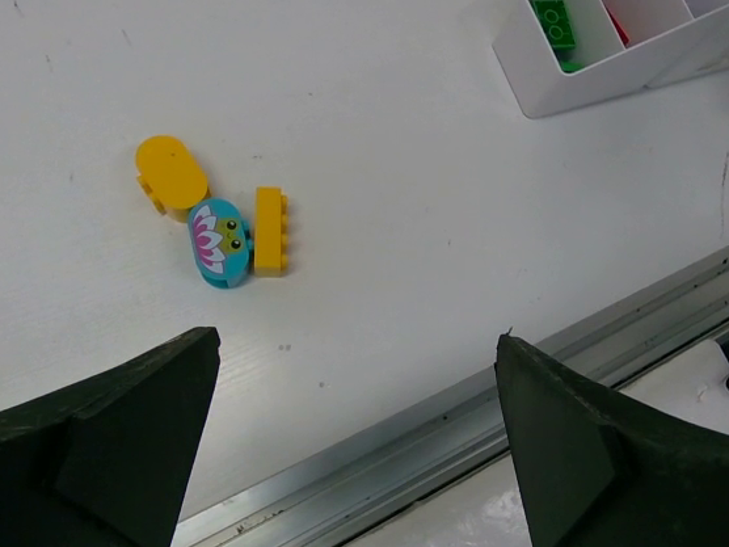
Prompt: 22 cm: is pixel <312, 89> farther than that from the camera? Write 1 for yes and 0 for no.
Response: 1

